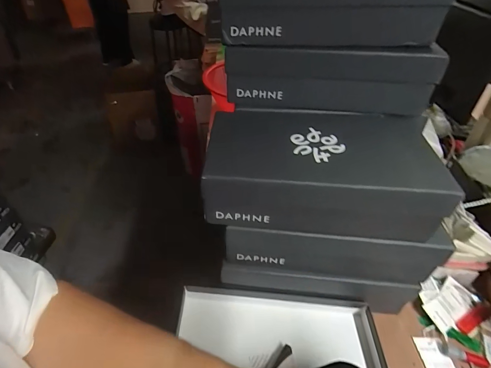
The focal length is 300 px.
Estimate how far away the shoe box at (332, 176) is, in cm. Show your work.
Endpoints: (200, 185), (463, 193)
Real size ≈ 39.4 cm
Apparent size = sqrt((463 - 200)^2 + (193 - 185)^2) = 263 px
Depth = focal length * real size / apparent size = 300 * 39.4 / 263 = 44.9 cm
